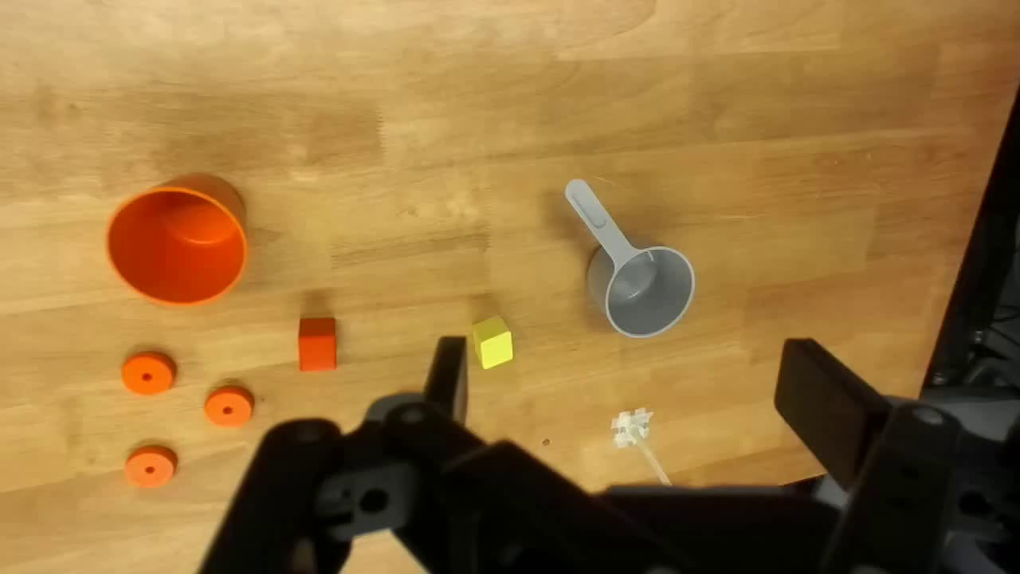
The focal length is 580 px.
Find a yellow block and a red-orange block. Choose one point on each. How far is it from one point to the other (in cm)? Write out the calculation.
Yellow block: at (495, 345), depth ≈ 50.8 cm
Red-orange block: at (317, 345), depth ≈ 46.3 cm
Difference in the image plane ≈ 14.0 cm
Depth difference = 50.8 - 46.3 = 4.5 cm
Straight-line distance = √(difference in the image plane² + depth difference²) = √(14.0² + 4.5²) = 14.7 cm
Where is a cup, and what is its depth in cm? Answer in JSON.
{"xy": [664, 297], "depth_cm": 53.4}
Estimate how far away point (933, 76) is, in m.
0.573
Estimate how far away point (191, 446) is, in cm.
50.2
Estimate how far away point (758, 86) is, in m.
0.522
